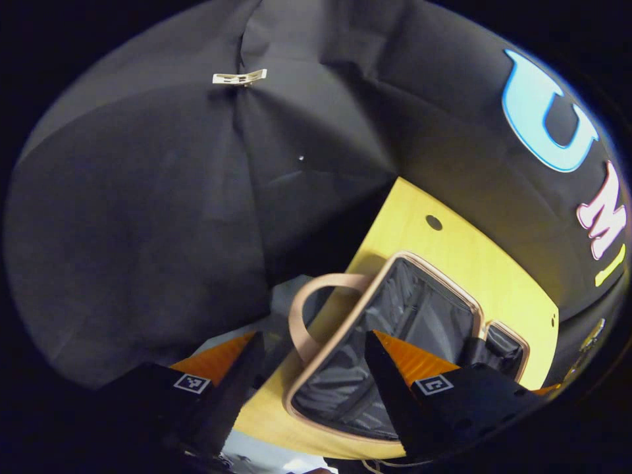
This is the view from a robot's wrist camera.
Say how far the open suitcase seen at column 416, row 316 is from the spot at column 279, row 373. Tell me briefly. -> I get 20.8 centimeters.
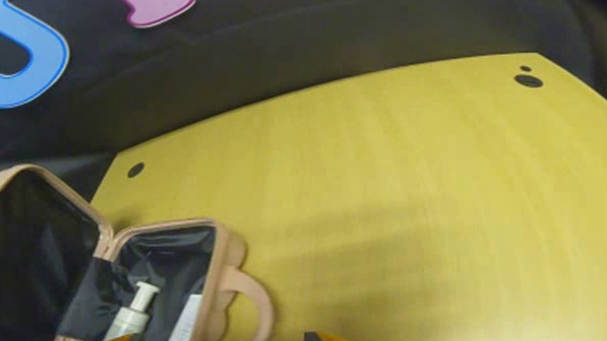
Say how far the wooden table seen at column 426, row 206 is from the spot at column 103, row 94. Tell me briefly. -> I get 63.0 centimeters.
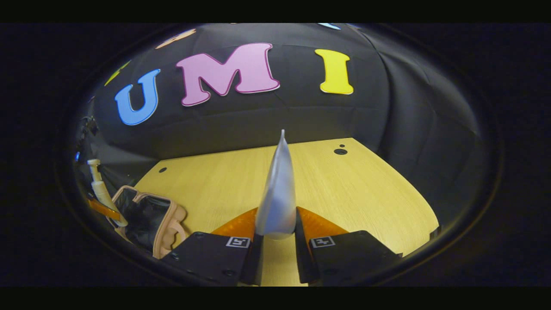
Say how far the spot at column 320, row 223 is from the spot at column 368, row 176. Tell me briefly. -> I get 34.7 centimeters.
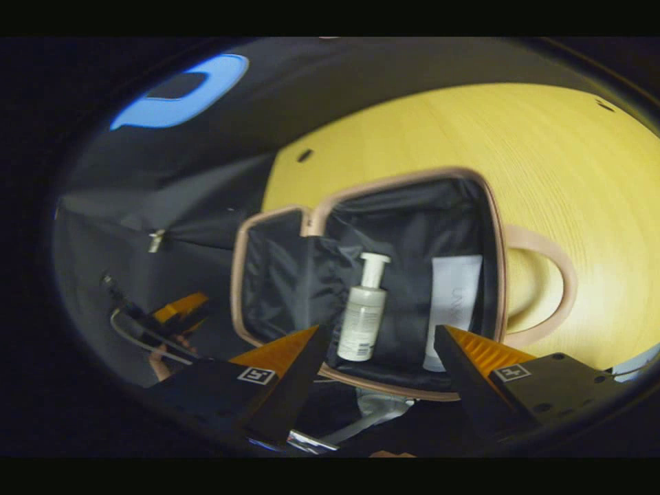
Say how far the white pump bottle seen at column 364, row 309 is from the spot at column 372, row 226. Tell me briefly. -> I get 13.1 centimeters.
